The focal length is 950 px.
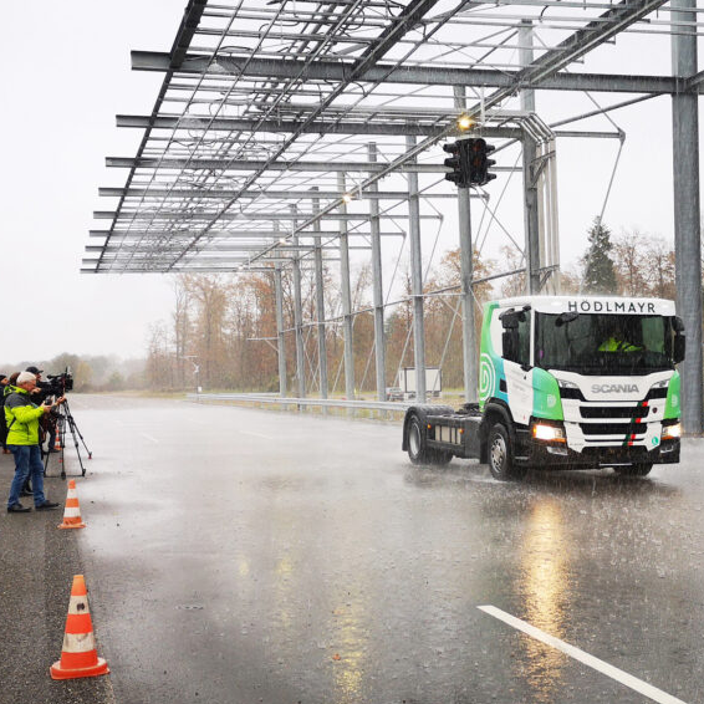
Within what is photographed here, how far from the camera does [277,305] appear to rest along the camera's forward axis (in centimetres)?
5144

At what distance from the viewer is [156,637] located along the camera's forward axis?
634cm

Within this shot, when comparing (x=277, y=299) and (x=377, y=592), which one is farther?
(x=277, y=299)

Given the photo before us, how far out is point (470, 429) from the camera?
1553 cm

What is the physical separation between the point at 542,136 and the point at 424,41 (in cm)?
685

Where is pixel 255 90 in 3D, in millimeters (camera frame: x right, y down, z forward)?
(-2153, -5857, 21440)

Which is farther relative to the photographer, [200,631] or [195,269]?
[195,269]

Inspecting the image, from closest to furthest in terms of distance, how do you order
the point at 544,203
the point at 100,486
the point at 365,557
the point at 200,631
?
the point at 200,631
the point at 365,557
the point at 100,486
the point at 544,203

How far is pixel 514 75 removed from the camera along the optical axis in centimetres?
2070

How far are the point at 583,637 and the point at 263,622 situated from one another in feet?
7.22

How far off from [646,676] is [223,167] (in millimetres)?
24273

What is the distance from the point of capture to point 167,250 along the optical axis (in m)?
43.2

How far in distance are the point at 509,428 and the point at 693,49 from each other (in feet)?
41.0

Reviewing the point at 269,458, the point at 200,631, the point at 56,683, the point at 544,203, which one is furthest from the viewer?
the point at 544,203

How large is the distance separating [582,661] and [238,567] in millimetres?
3853

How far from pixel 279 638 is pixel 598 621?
2162 mm

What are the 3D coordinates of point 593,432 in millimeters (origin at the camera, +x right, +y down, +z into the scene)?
(3425, 1136, 13342)

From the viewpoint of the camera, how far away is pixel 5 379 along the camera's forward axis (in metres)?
20.8

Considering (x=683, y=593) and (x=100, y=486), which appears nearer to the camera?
(x=683, y=593)

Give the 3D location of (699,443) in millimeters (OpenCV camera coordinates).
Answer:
(7321, 1925, 19783)

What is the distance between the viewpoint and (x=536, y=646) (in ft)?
19.2

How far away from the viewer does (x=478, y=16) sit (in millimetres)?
16765

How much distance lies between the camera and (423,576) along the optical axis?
7.93m
